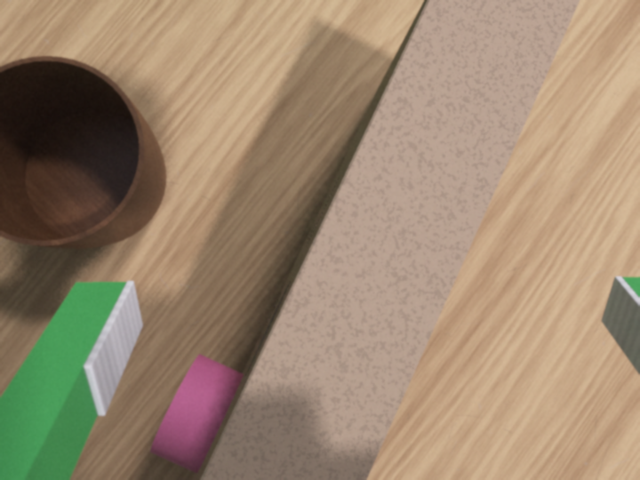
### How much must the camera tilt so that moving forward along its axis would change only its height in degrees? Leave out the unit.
6

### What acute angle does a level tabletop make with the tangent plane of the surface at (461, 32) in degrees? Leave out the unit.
0

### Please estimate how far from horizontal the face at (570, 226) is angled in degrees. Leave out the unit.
0

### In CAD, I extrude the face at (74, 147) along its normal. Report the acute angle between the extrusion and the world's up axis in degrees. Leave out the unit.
0

